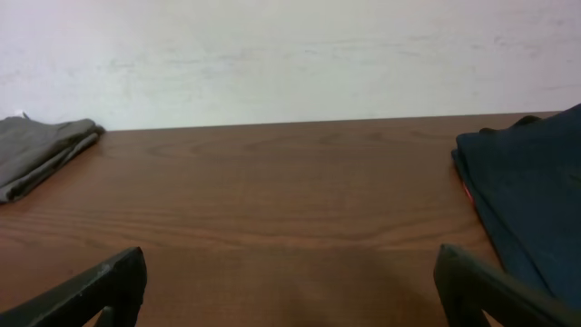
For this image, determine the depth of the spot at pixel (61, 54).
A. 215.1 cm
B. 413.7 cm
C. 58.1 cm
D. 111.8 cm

C.

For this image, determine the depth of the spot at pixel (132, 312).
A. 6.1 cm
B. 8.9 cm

B.

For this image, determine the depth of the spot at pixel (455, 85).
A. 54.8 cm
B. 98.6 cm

A.

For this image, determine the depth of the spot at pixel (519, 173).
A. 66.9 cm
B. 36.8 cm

B.

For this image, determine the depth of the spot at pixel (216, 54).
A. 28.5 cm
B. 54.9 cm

B.

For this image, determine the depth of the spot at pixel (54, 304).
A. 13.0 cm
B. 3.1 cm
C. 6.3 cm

C.

